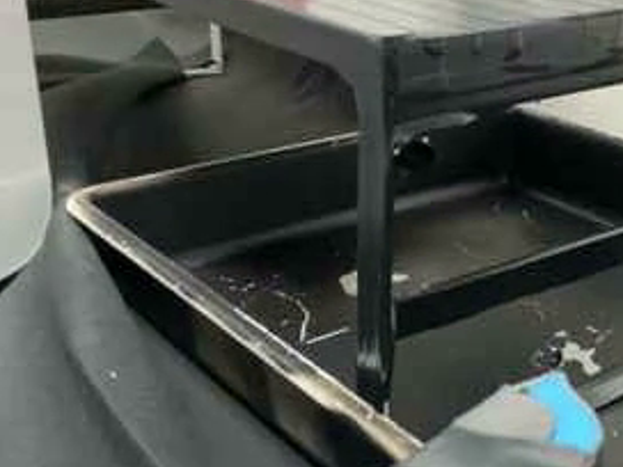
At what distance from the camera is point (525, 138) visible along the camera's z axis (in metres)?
0.573

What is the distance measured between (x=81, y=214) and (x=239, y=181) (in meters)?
0.081

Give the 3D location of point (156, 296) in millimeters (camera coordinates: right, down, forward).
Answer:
(-59, 24, 400)

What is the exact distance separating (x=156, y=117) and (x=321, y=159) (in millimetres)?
221

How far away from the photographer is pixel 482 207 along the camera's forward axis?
21.77 inches

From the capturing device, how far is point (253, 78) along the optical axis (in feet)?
2.612

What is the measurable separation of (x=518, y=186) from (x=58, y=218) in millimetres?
256

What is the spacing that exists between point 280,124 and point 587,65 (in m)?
0.403

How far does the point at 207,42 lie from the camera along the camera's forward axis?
87.0 centimetres

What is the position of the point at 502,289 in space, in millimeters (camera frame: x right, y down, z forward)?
(61, 18, 319)

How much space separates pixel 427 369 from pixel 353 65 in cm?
16.1

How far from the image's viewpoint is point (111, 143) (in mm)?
637

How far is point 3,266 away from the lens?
45.3 cm

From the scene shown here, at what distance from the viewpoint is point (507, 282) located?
32.0 cm

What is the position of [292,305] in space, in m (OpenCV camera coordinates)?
(-0.008, 0.032, 0.452)

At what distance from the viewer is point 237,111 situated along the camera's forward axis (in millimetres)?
719

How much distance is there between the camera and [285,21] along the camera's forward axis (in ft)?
0.996

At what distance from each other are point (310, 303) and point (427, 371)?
7.7 centimetres
